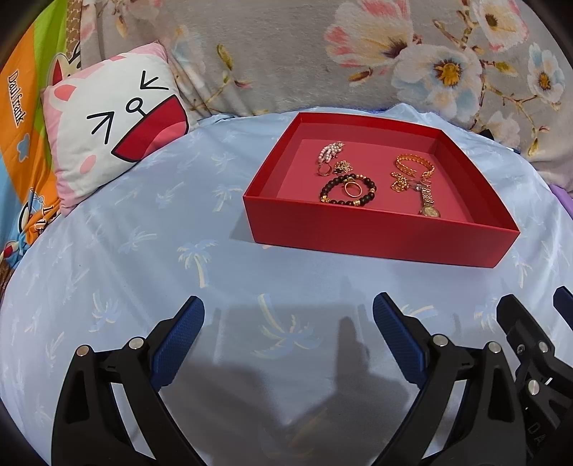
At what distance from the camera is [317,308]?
0.142 m

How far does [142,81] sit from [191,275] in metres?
0.440

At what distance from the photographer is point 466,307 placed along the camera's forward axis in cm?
12.3

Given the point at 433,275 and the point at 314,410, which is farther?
the point at 433,275

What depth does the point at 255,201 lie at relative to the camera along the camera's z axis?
156 millimetres

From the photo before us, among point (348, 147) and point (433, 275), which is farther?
point (348, 147)

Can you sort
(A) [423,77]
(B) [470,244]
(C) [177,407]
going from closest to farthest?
(C) [177,407] < (B) [470,244] < (A) [423,77]

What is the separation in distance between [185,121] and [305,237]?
418mm

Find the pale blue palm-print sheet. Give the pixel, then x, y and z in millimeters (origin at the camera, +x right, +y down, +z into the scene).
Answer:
(143,251), at (-146, 19, 189)

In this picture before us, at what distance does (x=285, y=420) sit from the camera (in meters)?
0.089

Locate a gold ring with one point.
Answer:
(353, 188)

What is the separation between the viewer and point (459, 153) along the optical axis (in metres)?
0.217

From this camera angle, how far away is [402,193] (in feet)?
0.748

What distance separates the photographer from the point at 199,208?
0.767ft

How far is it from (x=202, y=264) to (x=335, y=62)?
17.26 inches

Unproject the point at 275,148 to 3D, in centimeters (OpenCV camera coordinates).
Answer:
(-1.2, -8.8, 21.8)

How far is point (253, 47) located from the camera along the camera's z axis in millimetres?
335

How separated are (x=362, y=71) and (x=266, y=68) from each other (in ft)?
0.657

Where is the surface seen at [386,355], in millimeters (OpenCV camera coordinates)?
(62, 76, 112)
